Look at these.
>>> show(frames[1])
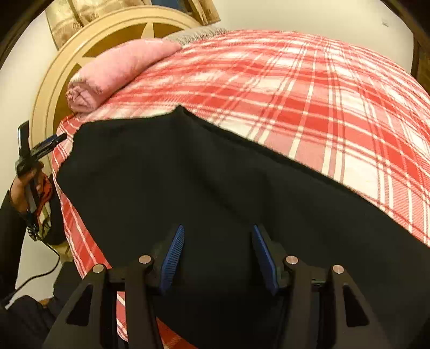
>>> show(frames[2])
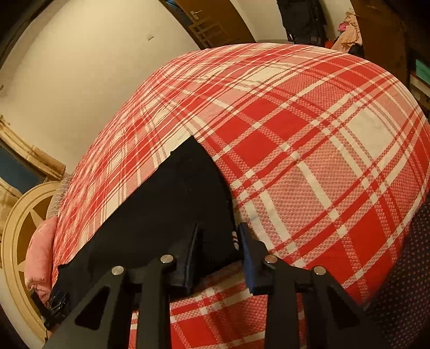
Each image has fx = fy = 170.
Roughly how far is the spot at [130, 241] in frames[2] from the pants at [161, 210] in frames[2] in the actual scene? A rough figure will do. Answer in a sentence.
The direct distance between the spot at [130, 241] in frames[2] and the pants at [161, 210] in frames[2] works out to 6 centimetres.

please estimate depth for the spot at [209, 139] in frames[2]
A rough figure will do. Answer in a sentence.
The image puts the spot at [209, 139] in frames[2] at a depth of 19 centimetres.

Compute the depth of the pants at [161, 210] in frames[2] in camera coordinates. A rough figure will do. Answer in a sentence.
The distance between the camera and the pants at [161, 210] in frames[2] comes out to 17 centimetres.

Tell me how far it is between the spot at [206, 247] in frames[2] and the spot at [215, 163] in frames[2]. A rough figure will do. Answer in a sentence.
Measured point to point, the spot at [206, 247] in frames[2] and the spot at [215, 163] in frames[2] are 8 centimetres apart.

